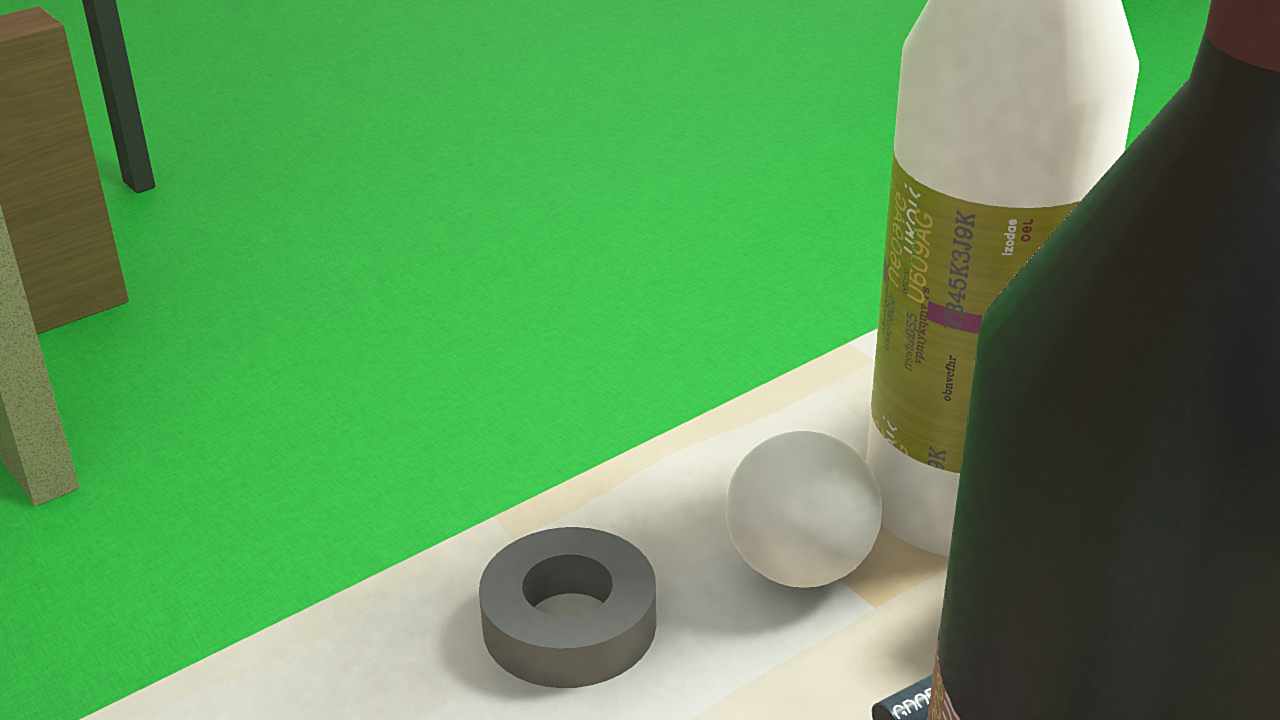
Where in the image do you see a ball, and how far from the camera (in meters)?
(803, 508), 0.537 meters

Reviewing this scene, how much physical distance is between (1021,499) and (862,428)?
0.380 m

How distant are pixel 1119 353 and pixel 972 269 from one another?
10.46 inches

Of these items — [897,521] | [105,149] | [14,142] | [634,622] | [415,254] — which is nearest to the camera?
[634,622]

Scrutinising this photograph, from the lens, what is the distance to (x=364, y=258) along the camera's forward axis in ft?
7.962

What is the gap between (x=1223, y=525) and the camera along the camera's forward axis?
247 mm

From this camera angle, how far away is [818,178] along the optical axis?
2.626 metres

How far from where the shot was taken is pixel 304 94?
293.3cm

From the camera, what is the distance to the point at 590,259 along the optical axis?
7.923ft

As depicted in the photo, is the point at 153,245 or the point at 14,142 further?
the point at 153,245

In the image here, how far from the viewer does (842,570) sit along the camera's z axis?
0.550 meters

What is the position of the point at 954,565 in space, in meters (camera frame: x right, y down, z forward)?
(0.063, 0.041, 0.308)

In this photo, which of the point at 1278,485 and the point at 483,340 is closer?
the point at 1278,485

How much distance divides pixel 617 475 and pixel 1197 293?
39.9 centimetres

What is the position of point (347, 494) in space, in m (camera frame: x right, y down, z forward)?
(-0.367, 0.169, 1.947)

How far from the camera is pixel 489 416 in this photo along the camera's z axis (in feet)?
6.820

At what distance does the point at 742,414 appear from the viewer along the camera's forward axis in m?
0.661

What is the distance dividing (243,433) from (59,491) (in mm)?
241
